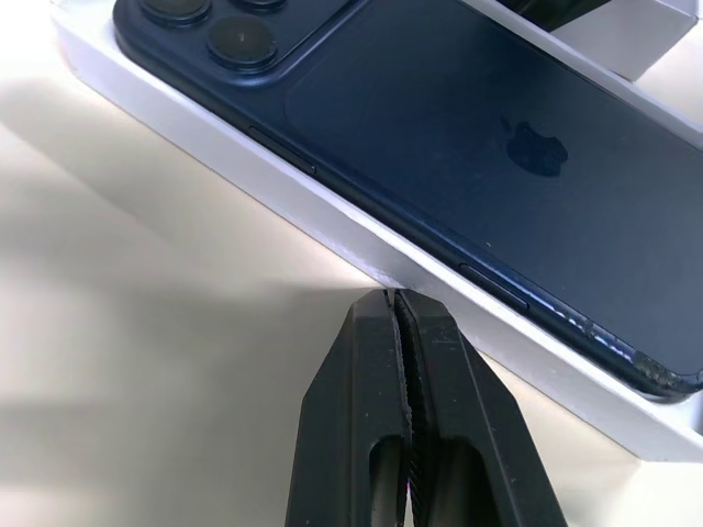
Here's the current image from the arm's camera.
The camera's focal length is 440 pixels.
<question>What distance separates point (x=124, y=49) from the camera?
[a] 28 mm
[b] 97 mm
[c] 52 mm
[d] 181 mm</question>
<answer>b</answer>
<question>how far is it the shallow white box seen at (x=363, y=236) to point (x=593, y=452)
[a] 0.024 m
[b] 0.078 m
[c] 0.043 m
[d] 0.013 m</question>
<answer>b</answer>
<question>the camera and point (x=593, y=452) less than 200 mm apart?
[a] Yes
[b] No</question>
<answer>a</answer>
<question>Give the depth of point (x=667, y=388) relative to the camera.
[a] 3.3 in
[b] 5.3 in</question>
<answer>a</answer>
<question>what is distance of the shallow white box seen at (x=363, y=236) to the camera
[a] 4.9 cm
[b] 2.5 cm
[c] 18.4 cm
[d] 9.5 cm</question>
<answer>d</answer>
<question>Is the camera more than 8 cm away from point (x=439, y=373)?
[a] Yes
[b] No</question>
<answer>b</answer>
